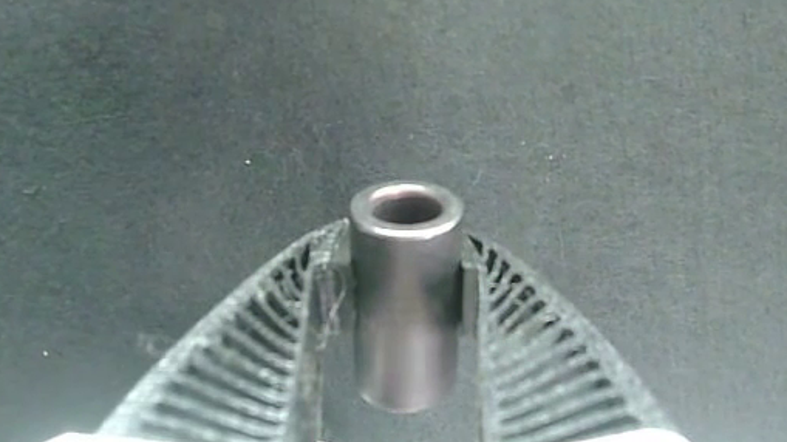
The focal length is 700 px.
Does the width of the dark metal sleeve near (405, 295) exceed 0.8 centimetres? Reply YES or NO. YES
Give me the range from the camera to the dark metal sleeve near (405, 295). 12.1 centimetres
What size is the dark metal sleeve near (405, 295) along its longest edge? 4.3 centimetres
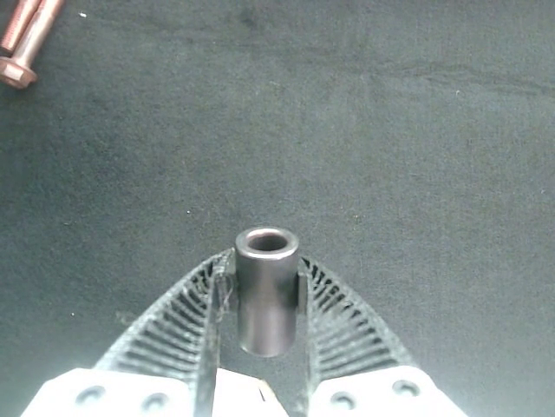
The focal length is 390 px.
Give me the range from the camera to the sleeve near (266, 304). 12.2 centimetres
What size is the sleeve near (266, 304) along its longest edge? 4.3 centimetres
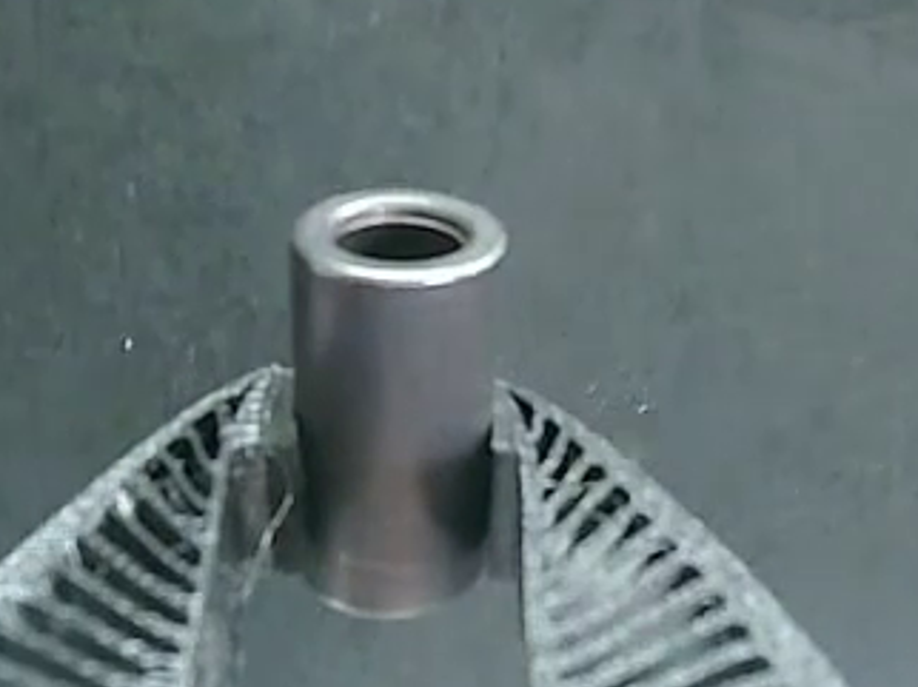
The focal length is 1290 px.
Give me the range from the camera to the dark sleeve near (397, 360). 12.0 centimetres
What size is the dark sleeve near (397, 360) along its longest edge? 4.3 centimetres
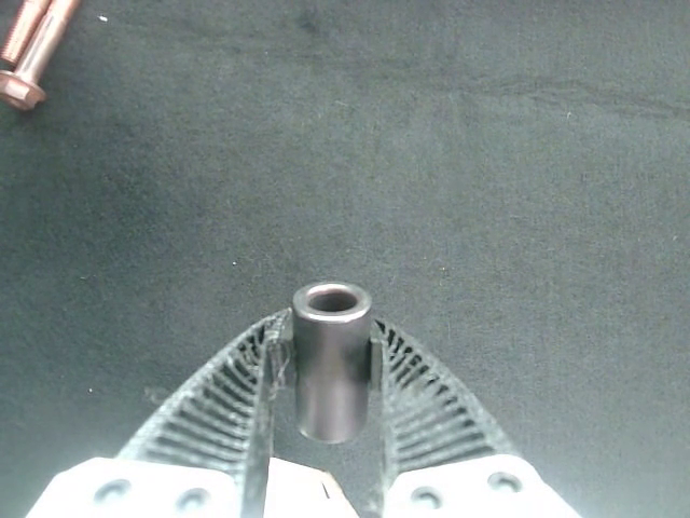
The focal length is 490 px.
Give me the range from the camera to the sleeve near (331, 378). 12.1 centimetres
